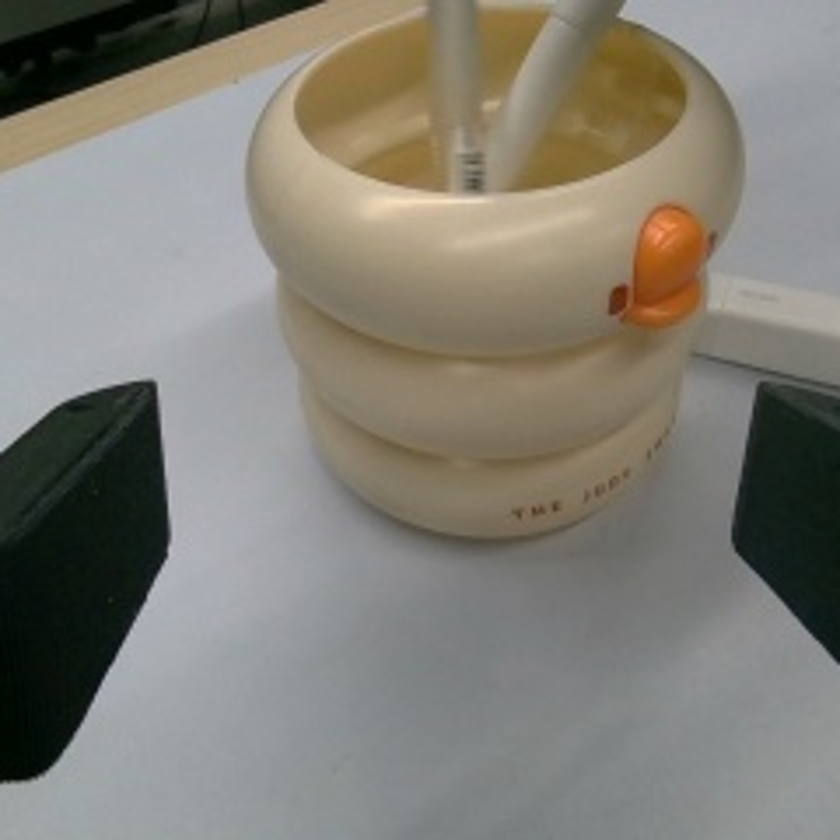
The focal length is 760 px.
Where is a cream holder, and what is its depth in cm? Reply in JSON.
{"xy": [491, 379], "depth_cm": 14.8}
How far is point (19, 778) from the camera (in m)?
0.072
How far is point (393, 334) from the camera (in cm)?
14.1
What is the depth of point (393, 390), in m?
0.156
